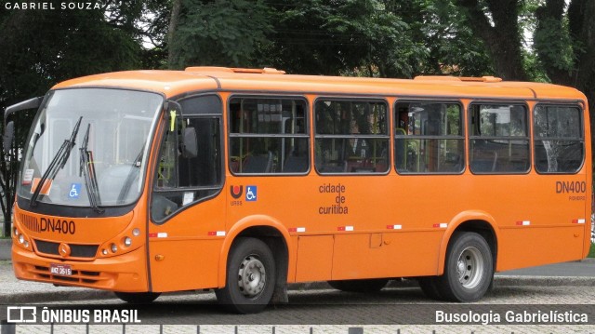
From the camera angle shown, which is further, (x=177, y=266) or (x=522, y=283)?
(x=522, y=283)

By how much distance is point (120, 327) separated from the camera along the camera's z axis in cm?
1312

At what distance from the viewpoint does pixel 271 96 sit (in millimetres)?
15695

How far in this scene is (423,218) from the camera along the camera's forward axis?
56.7ft

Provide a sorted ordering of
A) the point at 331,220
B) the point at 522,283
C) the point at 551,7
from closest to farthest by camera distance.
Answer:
the point at 331,220, the point at 522,283, the point at 551,7

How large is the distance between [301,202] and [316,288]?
11.5 feet

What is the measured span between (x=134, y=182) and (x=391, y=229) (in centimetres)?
414

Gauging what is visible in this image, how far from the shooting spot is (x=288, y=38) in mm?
31656

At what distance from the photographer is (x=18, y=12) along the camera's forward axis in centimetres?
2861

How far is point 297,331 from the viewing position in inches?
518

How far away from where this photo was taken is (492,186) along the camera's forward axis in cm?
1811

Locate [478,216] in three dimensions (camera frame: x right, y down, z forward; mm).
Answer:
(2496, 680, 17859)

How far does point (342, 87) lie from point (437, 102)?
71.2 inches

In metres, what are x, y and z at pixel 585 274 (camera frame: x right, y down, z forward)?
(4.90, 1.84, 22.05)

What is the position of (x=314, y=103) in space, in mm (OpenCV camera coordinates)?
(215, -790, 16172)

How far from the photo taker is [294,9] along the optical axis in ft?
105

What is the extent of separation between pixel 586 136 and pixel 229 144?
6787 millimetres

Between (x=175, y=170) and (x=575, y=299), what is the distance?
21.7 feet

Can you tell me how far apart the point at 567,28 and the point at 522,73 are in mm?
1397

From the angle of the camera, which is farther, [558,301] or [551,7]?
[551,7]

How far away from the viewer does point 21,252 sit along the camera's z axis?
14.8 m

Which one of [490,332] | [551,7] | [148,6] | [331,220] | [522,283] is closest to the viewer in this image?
[490,332]

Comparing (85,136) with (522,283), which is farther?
(522,283)
